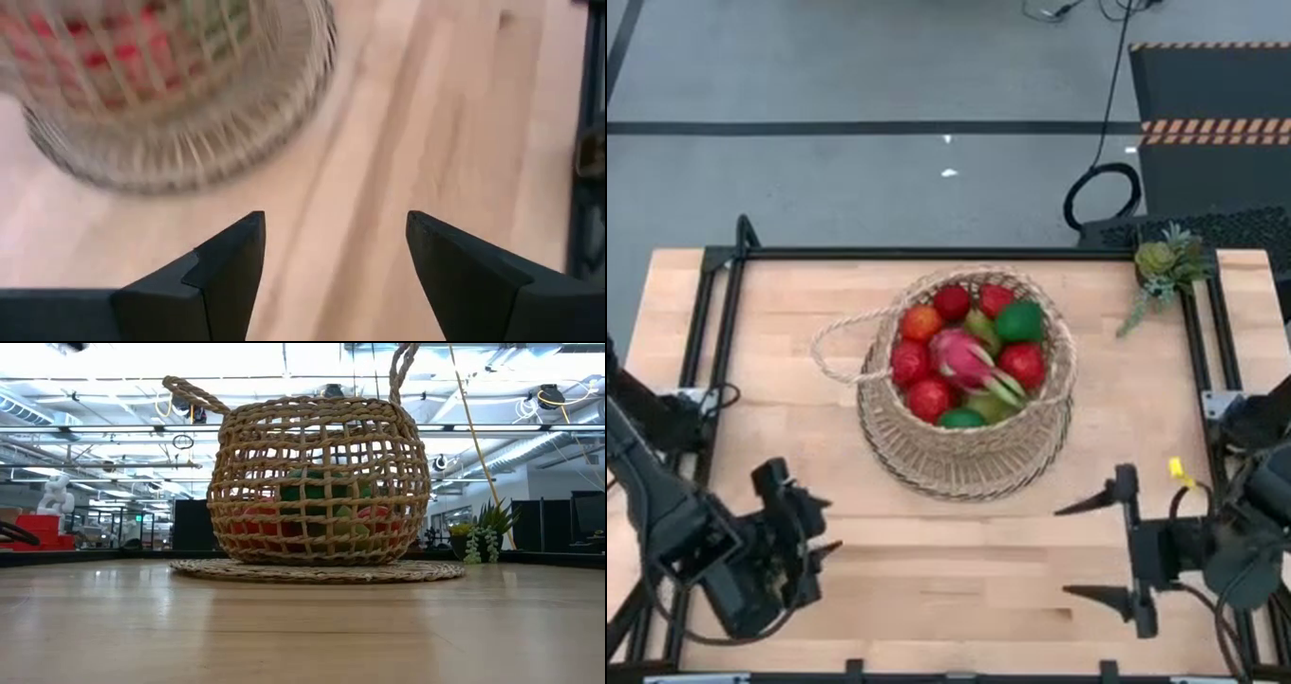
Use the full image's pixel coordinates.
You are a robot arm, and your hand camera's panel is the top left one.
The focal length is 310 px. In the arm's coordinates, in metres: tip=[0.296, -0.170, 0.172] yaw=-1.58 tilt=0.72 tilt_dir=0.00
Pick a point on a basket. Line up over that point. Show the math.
Basket: pixel (170, 85)
Spot straight below the gripper: (320, 267)
Offset right in the picture ≈ -0.117 m
Offset up in the picture ≈ 0.131 m
Picture right, in the arm's axes = (cos(yaw), sin(yaw)) = (cos(-1.58), sin(-1.58)) = (-0.009, -1.000)
Picture up, in the arm's axes = (-sin(yaw), cos(yaw)) = (1.000, -0.009)
Move = offset right × picture right + offset up × picture up = -0.117 × (-0.009, -1.000) + 0.131 × (1.000, -0.009) = (0.132, 0.116) m
Goal = tip + move = (0.296, -0.170) + (0.132, 0.116) = (0.428, -0.054) m
Distance to move = √(0.132² + 0.116²) = 0.176 m
Lined up already (within 0.02 m)? 0.176 ≥ 0.02, so no
